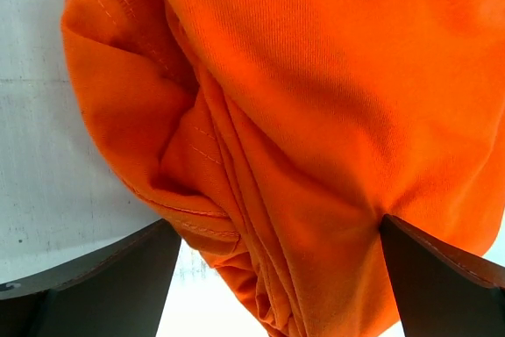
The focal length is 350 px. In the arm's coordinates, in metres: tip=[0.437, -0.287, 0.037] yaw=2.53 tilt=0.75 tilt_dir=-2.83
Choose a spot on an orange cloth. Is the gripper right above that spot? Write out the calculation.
Orange cloth: at (279, 107)
Spot straight below the gripper: (272, 229)
Error right in the picture ≈ -0.013 m (measured in the arm's xy plane; from this camera angle, the point appears right of the landing spot)
Error up in the picture ≈ 0.055 m
Picture right, in the arm's axes = (cos(yaw), sin(yaw)) = (cos(2.53), sin(2.53)) = (-0.819, 0.574)
Picture up, in the arm's axes = (-sin(yaw), cos(yaw)) = (-0.574, -0.819)
Move = error right × picture right + error up × picture up = -0.013 × (-0.819, 0.574) + 0.055 × (-0.574, -0.819) = (-0.021, -0.053) m
Target = tip + move = (0.437, -0.287) + (-0.021, -0.053) = (0.416, -0.340) m
Length of the move = √((-0.021)² + (-0.053)²) = 0.057 m
Lined up (within 0.02 m)? 0.057 ≥ 0.02, so no
